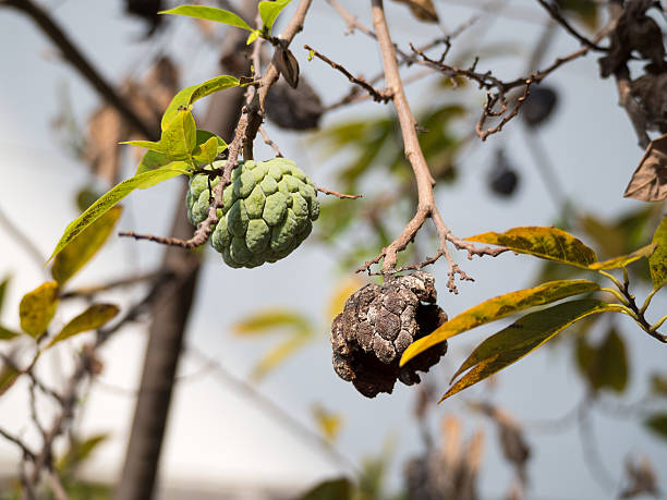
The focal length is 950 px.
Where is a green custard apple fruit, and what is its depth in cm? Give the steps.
Pixel: (257, 210)
Edges: (190, 220), (318, 203)
Size in the image = sqrt((318 - 190)**2 + (220 - 203)**2) = 129 px
Real size ~ 7.3 cm
Distance = focal length * real size / size in the image = 950 * 7.3 / 129 = 53.8 cm
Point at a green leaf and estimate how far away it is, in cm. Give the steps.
Pixel: (499, 311)
Edges: (401, 358), (597, 284)
Size in the image = sqrt((597 - 401)**2 + (358 - 284)**2) = 210 px
Real size ~ 10.8 cm
Distance = focal length * real size / size in the image = 950 * 10.8 / 210 = 48.9 cm
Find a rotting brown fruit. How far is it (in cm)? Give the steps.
Pixel: (386, 332)
Edges: (350, 380), (431, 275)
Size in the image = sqrt((431 - 350)**2 + (380 - 275)**2) = 133 px
Real size ~ 7.0 cm
Distance = focal length * real size / size in the image = 950 * 7.0 / 133 = 50.0 cm
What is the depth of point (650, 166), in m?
0.60
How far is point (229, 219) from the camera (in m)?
0.53
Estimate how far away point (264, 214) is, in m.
0.53
